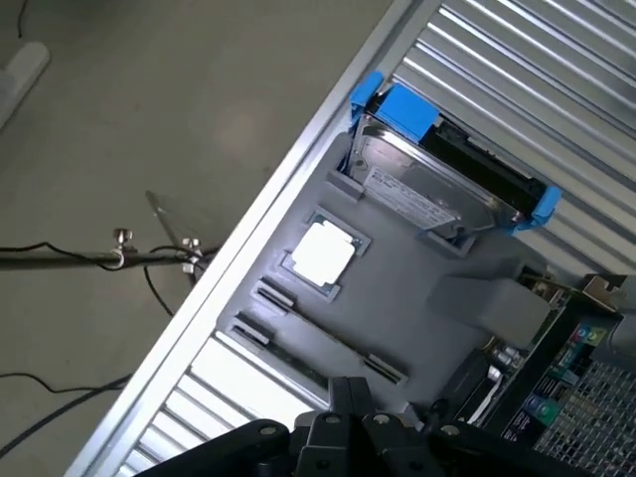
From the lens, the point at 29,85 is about 1.294 metres away.
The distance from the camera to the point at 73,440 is 1.195 metres.
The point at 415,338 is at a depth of 0.332 metres.
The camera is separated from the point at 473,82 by 0.354 metres.
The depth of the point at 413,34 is 0.355 metres.
